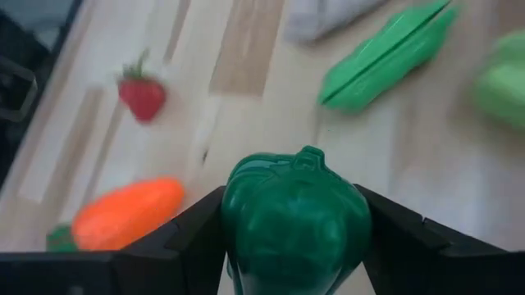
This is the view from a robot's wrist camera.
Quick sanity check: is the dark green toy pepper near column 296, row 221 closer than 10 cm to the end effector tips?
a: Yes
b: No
a

